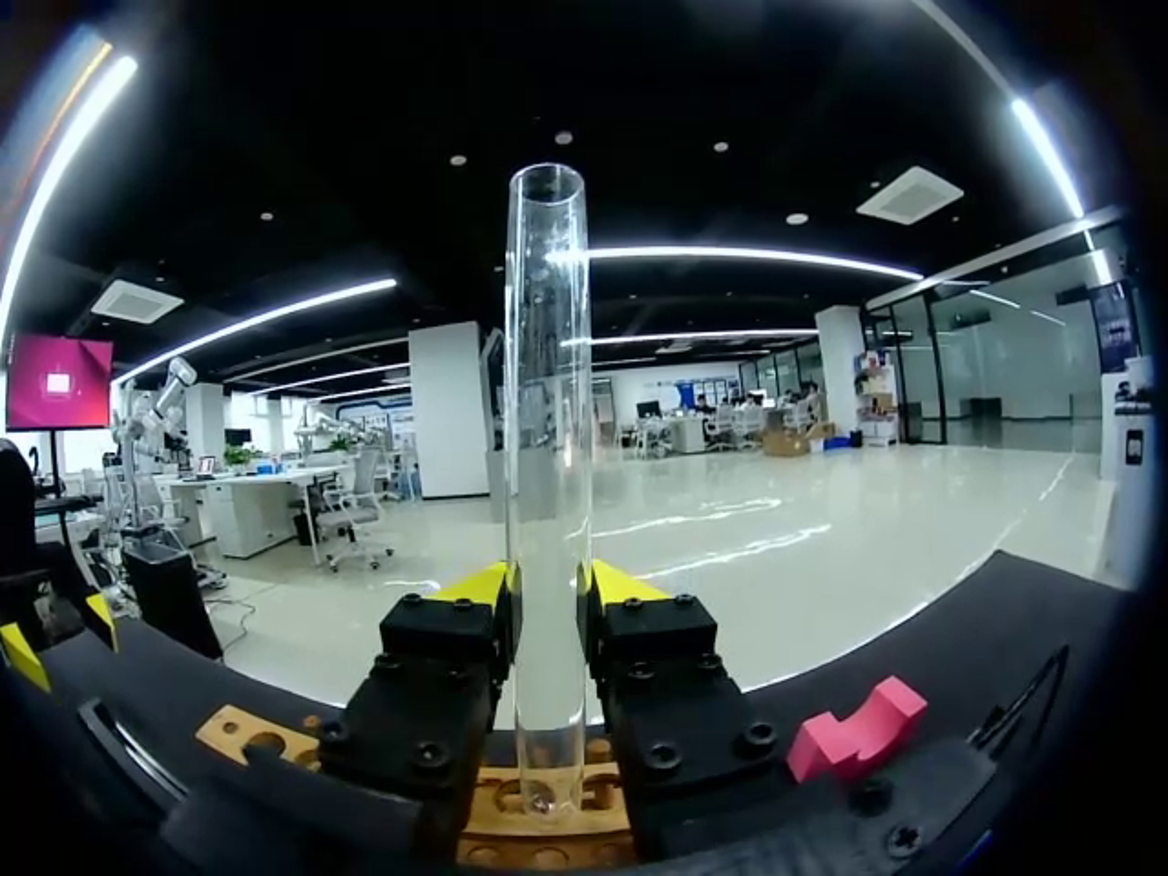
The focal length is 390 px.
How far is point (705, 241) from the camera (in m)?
3.56
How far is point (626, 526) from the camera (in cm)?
311.2
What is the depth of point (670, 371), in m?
5.57
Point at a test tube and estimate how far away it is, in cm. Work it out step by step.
Position in the image: (550, 320)
Edges: (508, 492), (590, 492)
Apparent span = 590 − 508 = 82 px
Physical span ≈ 2.0 cm
Distance from the camera = focal length × physical span ÷ apparent span = 390 × 2.0 ÷ 82 = 9.5 cm
